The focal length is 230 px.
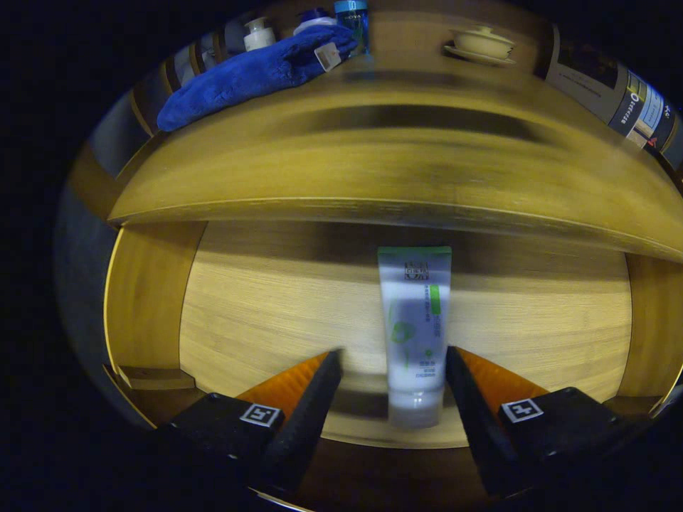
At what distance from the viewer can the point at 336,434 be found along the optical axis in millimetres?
137

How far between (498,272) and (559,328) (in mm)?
84

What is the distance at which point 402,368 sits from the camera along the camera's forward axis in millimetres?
123

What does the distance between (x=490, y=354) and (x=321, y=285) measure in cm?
14.2

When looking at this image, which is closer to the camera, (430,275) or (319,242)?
(430,275)

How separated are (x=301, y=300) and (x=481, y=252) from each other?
14.6 cm

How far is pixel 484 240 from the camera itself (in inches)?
6.19

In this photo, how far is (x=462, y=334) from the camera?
0.14 metres

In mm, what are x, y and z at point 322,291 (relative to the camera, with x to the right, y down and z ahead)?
(-15, 30, 174)

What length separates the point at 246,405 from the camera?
0.234 feet

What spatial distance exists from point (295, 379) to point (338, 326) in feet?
0.20

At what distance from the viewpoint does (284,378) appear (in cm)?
11.1

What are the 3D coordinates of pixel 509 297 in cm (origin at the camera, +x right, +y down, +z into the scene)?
(12.5, 3.6, 14.0)

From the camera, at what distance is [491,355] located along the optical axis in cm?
13.0

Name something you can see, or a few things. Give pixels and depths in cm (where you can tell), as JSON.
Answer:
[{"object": "small white bottle", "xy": [258, 33]}, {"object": "blue cloth", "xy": [251, 71]}, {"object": "printed box", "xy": [630, 99]}, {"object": "white tube", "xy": [415, 333], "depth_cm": 12.8}, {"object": "saucer", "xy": [482, 58]}, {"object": "blue-capped bottle", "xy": [351, 21]}]

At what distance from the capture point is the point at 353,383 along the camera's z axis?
0.15m
